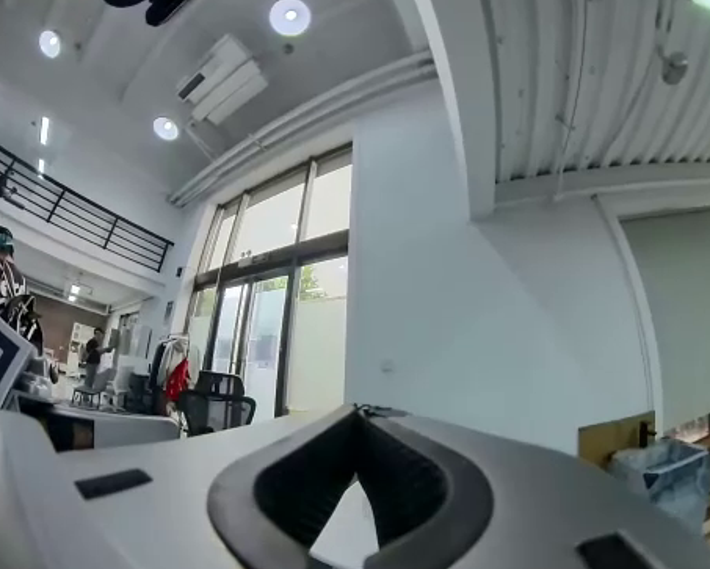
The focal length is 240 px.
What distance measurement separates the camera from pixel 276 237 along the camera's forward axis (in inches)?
136.65

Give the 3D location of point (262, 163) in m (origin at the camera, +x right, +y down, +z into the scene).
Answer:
(-1.706, -2.234, 3.949)

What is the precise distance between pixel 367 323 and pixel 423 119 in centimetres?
256.9

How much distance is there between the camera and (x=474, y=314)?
162.2cm

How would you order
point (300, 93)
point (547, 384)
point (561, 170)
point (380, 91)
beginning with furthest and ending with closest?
1. point (300, 93)
2. point (380, 91)
3. point (561, 170)
4. point (547, 384)

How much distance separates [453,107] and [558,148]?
0.993m

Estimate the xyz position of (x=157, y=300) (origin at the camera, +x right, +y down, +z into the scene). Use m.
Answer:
(-4.366, 0.337, 4.348)

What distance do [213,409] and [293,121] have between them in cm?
409.0

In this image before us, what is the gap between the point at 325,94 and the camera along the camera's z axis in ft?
9.794

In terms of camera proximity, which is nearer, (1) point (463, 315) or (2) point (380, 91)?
(1) point (463, 315)

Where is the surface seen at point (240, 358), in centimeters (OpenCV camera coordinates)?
(-154.3, 99.2, 293.4)

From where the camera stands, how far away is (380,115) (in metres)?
2.971

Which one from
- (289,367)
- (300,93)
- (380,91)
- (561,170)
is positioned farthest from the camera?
(300,93)

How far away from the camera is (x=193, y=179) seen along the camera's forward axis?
439.0 centimetres

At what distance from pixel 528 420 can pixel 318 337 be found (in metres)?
2.037

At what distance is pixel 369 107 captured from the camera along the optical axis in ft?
10.253

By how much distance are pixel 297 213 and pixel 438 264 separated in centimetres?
238.3

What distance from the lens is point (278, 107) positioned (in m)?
3.524

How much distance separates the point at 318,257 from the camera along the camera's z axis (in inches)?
114.49

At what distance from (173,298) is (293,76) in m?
4.507

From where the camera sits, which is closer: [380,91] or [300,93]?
[380,91]

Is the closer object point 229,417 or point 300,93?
point 229,417

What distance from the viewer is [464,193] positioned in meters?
1.777
